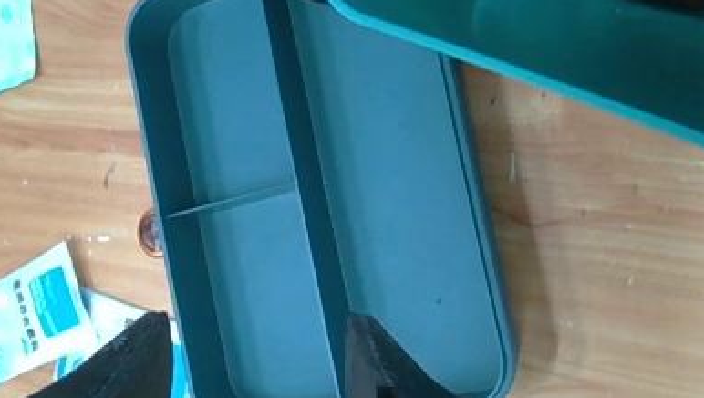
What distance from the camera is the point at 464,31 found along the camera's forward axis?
0.320 meters

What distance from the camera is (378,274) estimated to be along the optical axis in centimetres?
35.0

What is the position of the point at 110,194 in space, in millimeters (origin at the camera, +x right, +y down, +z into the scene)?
(-133, -2, 423)

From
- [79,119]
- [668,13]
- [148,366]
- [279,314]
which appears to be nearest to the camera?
[148,366]

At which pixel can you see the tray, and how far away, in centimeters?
(325, 210), 35.9 centimeters

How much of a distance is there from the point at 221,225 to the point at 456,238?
121 millimetres

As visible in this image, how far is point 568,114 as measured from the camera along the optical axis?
1.043 feet

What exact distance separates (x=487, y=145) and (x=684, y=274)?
0.090m

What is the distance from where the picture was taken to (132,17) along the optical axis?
37.5cm

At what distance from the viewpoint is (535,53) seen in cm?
31.7

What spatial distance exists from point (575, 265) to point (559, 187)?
3.2 centimetres

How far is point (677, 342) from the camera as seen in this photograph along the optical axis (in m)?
0.302

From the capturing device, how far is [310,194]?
35.4 cm

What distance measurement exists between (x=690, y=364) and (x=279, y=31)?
219 millimetres

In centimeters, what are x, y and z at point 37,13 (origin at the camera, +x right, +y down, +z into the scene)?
(-18.3, -10.7, 44.4)

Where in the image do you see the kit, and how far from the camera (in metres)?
(617, 64), 0.305 metres

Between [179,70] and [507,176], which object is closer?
[507,176]

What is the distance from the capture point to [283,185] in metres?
0.359

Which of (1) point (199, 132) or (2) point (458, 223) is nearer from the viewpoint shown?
(2) point (458, 223)
